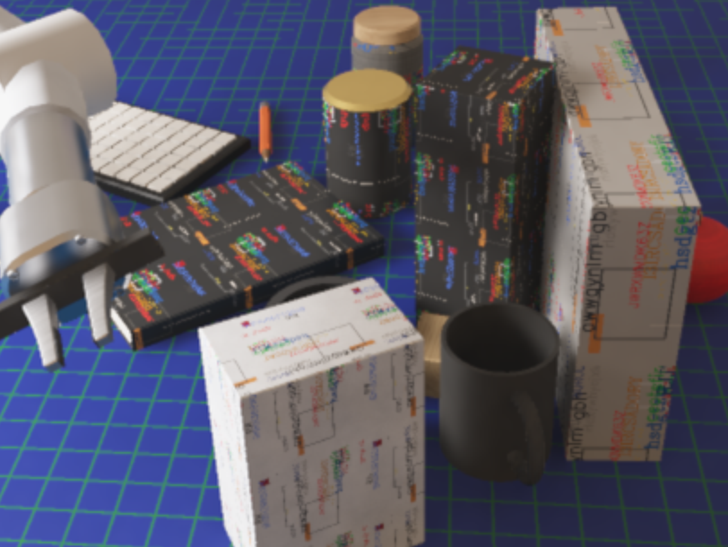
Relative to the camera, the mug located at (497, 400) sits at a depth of 0.669 metres.
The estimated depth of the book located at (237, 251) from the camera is 0.888 metres.
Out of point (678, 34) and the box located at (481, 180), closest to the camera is the box located at (481, 180).
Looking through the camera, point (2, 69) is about 0.594 metres away.
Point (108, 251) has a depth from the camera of 0.491 metres.
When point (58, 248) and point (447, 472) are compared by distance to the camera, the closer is point (58, 248).
